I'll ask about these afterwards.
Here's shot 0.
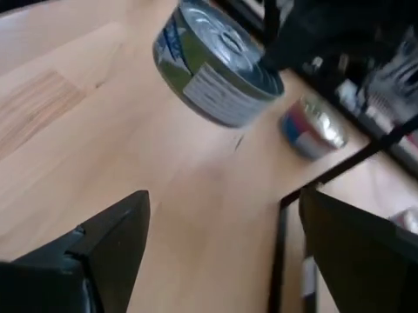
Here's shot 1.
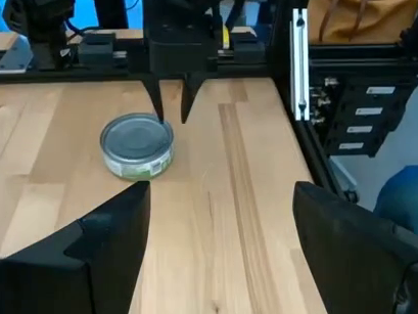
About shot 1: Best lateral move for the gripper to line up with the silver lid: left.
